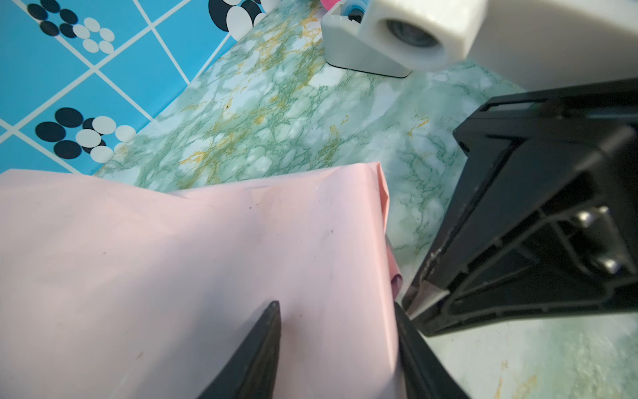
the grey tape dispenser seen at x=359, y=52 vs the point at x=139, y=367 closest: The point at x=139, y=367
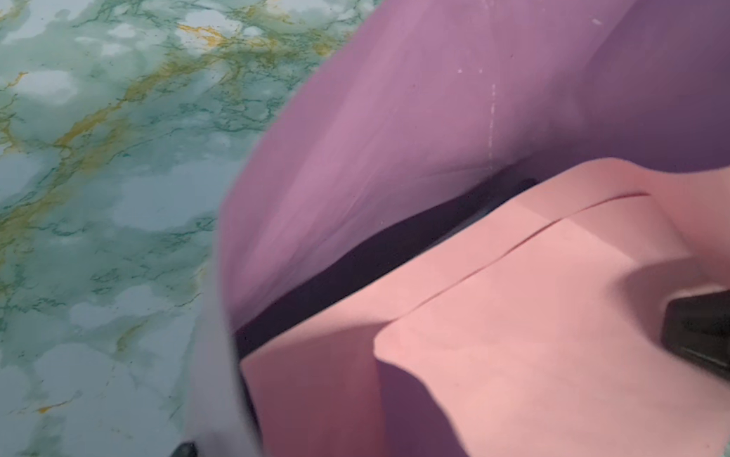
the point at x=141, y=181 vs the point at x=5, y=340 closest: The point at x=5, y=340
